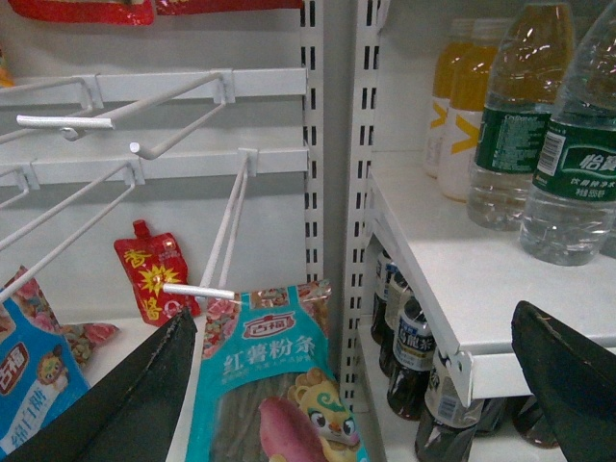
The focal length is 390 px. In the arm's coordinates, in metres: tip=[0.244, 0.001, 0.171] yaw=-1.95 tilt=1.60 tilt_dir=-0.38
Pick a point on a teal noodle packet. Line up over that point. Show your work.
Teal noodle packet: at (268, 404)
Spot straight below the gripper: below the image
Gap right in the image ≈ -0.066 m
Gap up in the image ≈ 0.214 m
Image right, in the arm's axes = (cos(yaw), sin(yaw)) = (cos(-1.95), sin(-1.95)) = (-0.370, -0.929)
Image up, in the arm's axes = (-sin(yaw), cos(yaw)) = (0.929, -0.370)
Move = gap right × image right + gap up × image up = -0.066 × (-0.370, -0.929) + 0.214 × (0.929, -0.370) = (0.223, -0.018) m
Target = tip + move = (0.244, 0.001) + (0.223, -0.018) = (0.467, -0.017) m
Distance to move = √(0.223² + (-0.018)²) = 0.224 m
Lined up to begin with (within 0.02 m)? 0.224 ≥ 0.02, so no
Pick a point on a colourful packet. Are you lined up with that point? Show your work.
Colourful packet: at (41, 379)
Spot straight below the gripper: below the image
Gap right in the image ≈ -0.274 m
Gap up in the image ≈ 0.183 m
Image right, in the arm's axes = (cos(yaw), sin(yaw)) = (cos(-1.95), sin(-1.95)) = (-0.370, -0.929)
Image up, in the arm's axes = (-sin(yaw), cos(yaw)) = (0.929, -0.370)
Move = gap right × image right + gap up × image up = -0.274 × (-0.370, -0.929) + 0.183 × (0.929, -0.370) = (0.271, 0.187) m
Target = tip + move = (0.244, 0.001) + (0.271, 0.187) = (0.515, 0.188) m
Distance to move = √(0.271² + 0.187²) = 0.329 m
Lined up (within 0.02 m)? 0.329 ≥ 0.02, so no
